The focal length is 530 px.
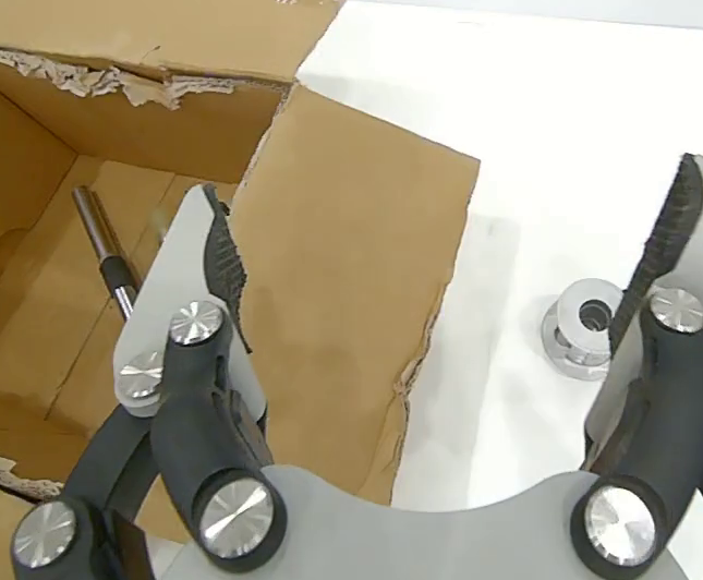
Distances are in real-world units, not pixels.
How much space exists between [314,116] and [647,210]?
0.864 ft

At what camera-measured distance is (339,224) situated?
298 millimetres

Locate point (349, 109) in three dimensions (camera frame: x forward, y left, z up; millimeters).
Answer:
(300, 6, 103)

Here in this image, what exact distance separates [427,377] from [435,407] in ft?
0.067

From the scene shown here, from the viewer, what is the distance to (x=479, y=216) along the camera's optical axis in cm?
41.4

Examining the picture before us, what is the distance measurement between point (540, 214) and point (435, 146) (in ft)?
0.449

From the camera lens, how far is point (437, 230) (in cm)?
30.6

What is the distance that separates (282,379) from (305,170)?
0.109m

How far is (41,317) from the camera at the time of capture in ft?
1.623

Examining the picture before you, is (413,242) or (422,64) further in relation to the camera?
(422,64)

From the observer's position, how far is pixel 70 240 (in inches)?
20.17

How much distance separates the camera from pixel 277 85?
0.307m

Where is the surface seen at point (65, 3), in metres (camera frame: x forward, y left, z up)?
(0.386, 0.213, 0.207)

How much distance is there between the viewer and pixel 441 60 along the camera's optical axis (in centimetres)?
46.8

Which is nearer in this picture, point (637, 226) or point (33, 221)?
point (637, 226)

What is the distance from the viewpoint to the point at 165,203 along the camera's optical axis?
0.493 metres

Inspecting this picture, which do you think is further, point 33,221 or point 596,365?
point 33,221

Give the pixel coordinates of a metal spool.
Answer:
(583,318)
